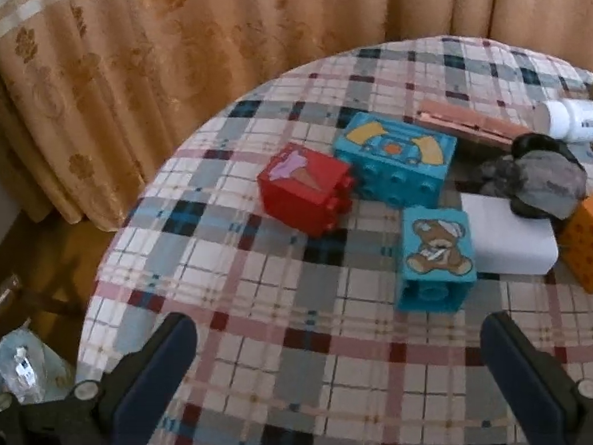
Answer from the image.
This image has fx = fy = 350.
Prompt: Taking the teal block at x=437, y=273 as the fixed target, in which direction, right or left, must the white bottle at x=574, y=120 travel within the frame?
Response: Left.

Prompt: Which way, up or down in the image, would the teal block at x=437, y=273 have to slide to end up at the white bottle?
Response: Up.

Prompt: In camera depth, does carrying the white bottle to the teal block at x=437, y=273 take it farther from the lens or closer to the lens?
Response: Closer.

